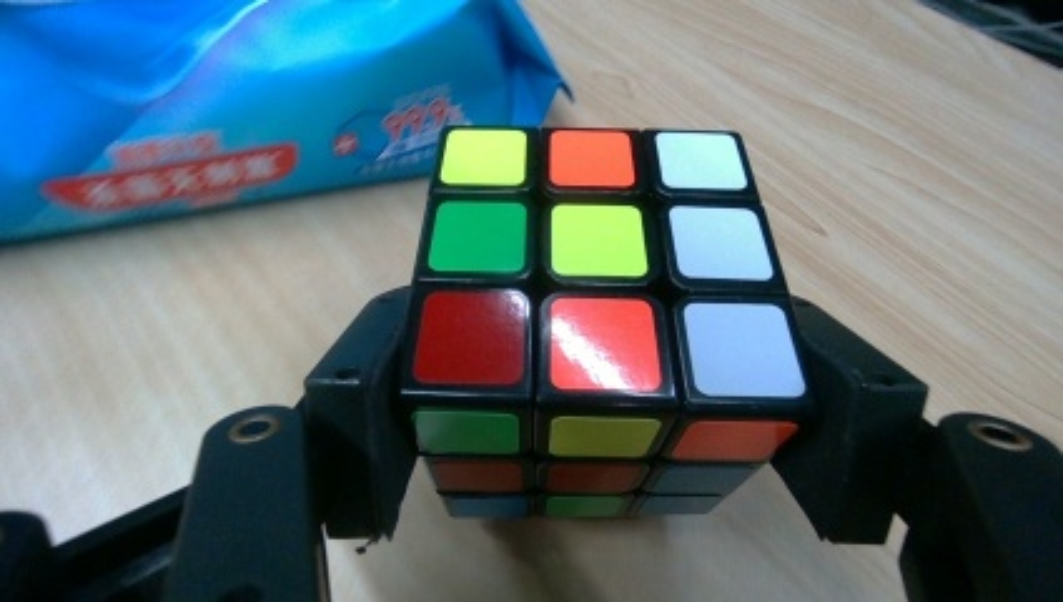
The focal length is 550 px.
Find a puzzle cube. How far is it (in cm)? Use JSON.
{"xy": [600, 314], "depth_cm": 6.9}
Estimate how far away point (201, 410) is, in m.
0.136
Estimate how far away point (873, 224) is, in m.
0.192
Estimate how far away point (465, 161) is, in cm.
8.3
